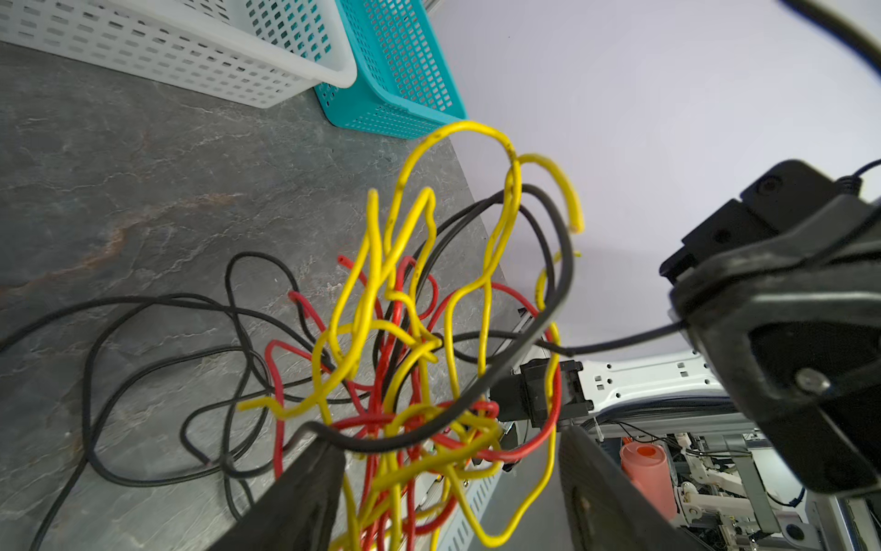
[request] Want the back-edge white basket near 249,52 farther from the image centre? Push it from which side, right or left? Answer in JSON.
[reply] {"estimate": "right"}
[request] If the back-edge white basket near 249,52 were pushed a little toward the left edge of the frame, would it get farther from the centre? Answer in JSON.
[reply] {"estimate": "yes"}
